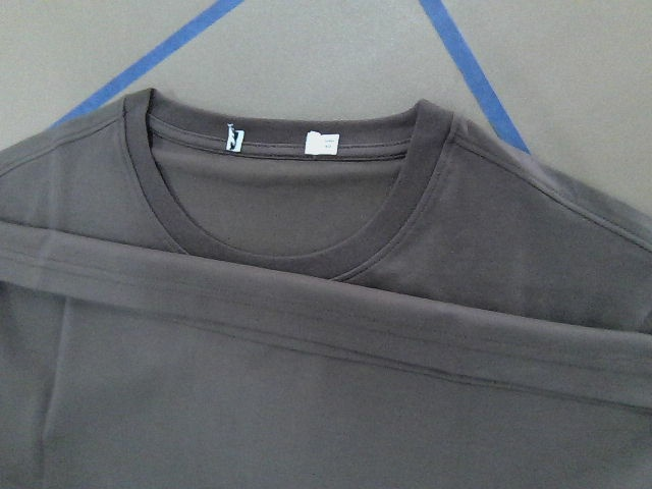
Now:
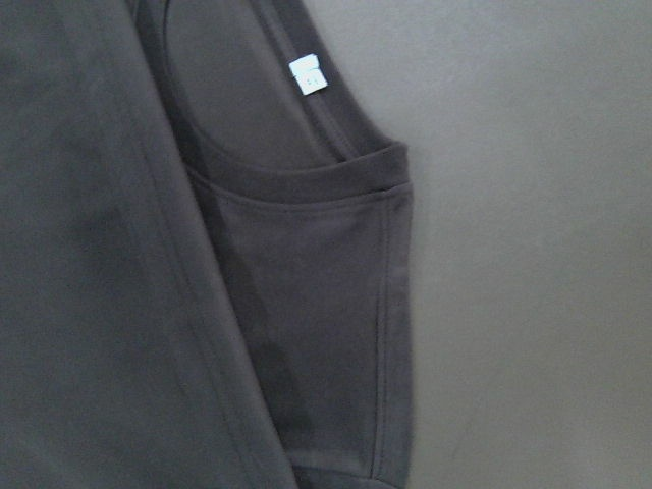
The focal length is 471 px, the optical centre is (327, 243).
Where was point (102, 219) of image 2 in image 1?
out of view
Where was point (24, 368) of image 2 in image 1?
out of view
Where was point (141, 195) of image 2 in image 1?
out of view
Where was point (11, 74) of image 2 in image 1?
out of view
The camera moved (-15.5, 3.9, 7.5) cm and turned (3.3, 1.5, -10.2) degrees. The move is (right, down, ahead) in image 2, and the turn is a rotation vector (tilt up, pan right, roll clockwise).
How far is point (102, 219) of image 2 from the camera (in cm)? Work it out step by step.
Match in image 1: out of view, so can't triangulate
Depth by eye: about 24.7 cm
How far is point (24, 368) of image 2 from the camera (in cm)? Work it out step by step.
Match in image 1: out of view, so can't triangulate
Depth by eye: about 24.8 cm
